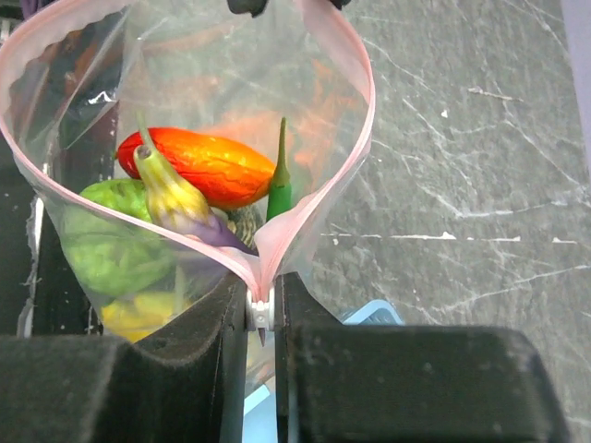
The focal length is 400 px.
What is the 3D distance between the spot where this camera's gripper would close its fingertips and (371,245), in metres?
0.369

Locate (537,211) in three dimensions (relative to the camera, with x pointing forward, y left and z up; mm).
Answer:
(602, -358, 14)

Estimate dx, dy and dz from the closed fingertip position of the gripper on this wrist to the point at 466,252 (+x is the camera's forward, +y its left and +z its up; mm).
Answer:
(399, -242, -24)

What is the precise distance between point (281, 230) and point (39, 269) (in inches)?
13.89

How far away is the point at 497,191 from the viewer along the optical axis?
584 mm

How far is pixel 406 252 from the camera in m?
0.518

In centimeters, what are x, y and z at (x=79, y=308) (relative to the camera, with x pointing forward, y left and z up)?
(38.5, 21.2, -8.6)

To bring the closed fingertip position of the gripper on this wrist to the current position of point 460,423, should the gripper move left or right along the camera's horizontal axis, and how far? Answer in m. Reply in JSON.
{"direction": "right", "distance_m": 0.023}

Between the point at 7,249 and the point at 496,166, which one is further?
the point at 496,166

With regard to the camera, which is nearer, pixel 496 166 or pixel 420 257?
pixel 420 257

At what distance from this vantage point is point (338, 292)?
1.567 ft

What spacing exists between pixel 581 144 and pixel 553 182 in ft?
0.324

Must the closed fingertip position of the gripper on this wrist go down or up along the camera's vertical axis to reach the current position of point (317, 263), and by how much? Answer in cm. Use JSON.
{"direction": "down", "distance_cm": 3.2}

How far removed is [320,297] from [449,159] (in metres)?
0.274

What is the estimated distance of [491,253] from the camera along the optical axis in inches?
22.10

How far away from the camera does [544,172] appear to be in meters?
0.621

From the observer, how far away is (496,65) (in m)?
0.630

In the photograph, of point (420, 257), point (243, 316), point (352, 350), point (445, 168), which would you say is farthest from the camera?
point (445, 168)

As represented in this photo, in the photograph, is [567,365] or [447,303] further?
[567,365]

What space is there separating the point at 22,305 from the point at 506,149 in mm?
647

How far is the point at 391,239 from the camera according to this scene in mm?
514

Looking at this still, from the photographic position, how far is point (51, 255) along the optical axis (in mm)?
384

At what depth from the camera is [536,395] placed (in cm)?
3.1

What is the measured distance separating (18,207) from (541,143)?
0.708 meters

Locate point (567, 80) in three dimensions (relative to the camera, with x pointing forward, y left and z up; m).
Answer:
(0.677, -0.453, 0.235)

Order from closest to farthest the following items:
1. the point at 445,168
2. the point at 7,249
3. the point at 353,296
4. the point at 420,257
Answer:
the point at 7,249
the point at 353,296
the point at 420,257
the point at 445,168

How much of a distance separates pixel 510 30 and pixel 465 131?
21.7 cm
